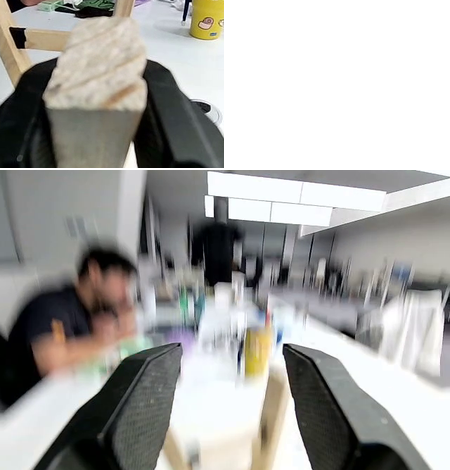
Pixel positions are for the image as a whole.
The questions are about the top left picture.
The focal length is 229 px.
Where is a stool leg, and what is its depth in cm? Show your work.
Location: (96, 67)
Edge pixels: (50, 122), (139, 120)
Size in the image = sqrt((139 - 50)**2 + (122 - 120)**2) = 89 px
Real size ~ 2.4 cm
Distance = focal length * real size / size in the image = 229 * 2.4 / 89 = 6.2 cm
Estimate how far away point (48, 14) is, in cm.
78.6
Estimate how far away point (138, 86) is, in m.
0.063
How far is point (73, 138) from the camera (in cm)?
6.4
